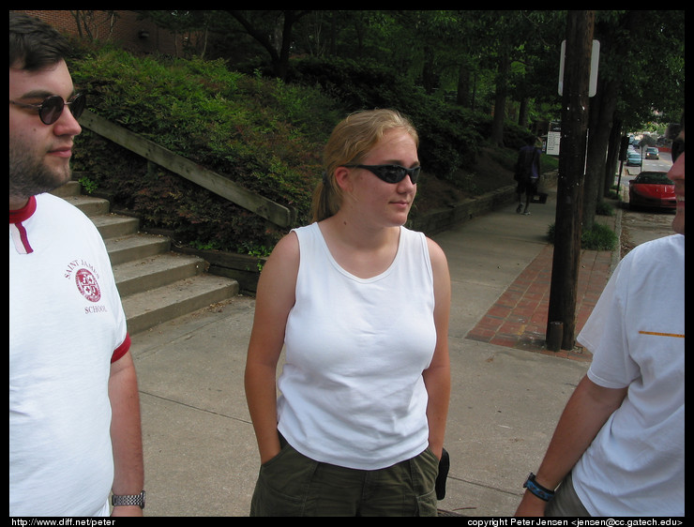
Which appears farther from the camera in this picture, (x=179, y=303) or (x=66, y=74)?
(x=179, y=303)

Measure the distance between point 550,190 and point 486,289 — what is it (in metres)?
18.1

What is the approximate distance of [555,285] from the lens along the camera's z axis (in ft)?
18.8

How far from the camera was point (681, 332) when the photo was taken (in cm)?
151

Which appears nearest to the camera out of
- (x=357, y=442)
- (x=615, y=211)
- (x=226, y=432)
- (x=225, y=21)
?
(x=357, y=442)

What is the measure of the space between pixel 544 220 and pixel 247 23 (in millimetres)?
8251

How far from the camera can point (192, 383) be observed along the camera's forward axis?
4395 millimetres

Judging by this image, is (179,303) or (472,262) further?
(472,262)

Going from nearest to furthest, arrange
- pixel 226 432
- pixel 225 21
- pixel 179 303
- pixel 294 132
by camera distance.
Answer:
1. pixel 226 432
2. pixel 179 303
3. pixel 294 132
4. pixel 225 21

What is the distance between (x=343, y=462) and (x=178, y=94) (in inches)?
275

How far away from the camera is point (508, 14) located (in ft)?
33.9

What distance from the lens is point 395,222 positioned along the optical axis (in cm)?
200

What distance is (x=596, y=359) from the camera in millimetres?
1729

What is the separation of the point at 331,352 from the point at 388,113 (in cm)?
81

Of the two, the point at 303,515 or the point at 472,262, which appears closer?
the point at 303,515

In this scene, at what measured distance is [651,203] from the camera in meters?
21.9

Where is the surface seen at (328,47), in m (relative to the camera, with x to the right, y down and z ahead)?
(-0.60, -7.12, 20.27)

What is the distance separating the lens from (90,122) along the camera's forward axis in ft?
23.7

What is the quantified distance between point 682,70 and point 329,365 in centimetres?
1270

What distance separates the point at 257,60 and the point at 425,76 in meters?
9.46

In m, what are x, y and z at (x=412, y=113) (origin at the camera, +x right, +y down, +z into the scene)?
(1.49, -3.42, 14.06)

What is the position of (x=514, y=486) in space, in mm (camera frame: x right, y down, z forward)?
(924, 1230, 3398)

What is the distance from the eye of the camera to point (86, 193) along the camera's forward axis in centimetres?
734
